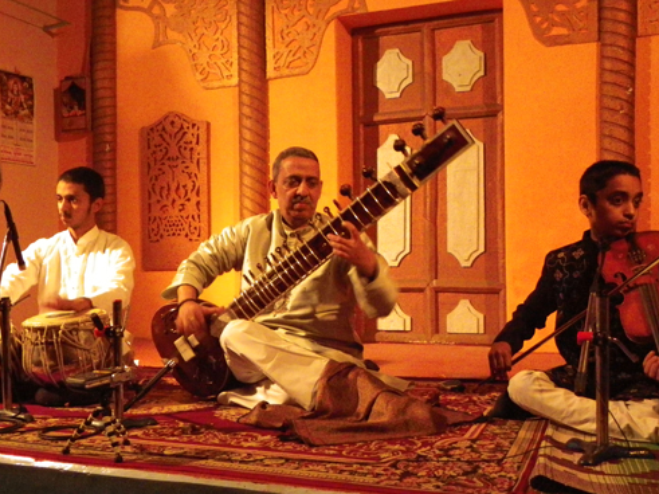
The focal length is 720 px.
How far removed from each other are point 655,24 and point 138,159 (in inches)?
151

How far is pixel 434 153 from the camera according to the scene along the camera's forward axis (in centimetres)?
251

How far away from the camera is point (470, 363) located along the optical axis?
4.31 m

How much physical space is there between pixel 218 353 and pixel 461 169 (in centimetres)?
272

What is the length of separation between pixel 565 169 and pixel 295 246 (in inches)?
94.9

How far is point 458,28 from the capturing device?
16.8 feet

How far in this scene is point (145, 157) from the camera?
5.80m

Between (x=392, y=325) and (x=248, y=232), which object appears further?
(x=392, y=325)

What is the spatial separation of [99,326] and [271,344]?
69 centimetres

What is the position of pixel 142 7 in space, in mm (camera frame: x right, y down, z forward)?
(-1497, -1923, 5783)

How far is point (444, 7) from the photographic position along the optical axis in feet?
16.2

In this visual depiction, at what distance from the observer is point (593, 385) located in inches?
100

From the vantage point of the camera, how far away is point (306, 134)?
523cm

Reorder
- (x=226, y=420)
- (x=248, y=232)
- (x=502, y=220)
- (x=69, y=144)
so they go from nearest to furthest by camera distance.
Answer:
(x=226, y=420) < (x=248, y=232) < (x=502, y=220) < (x=69, y=144)

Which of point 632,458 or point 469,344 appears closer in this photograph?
point 632,458

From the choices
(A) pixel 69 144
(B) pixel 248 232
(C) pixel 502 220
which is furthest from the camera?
(A) pixel 69 144

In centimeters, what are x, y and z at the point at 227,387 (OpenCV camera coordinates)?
(-44, 60, 308)

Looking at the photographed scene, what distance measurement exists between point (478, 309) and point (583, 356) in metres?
3.13

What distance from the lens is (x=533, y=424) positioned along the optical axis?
8.43 feet

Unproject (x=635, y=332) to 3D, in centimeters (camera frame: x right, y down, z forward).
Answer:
(99, 28, 235)

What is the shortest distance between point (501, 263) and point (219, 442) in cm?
307

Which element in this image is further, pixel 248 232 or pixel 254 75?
pixel 254 75

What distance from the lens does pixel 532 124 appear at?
15.1 ft
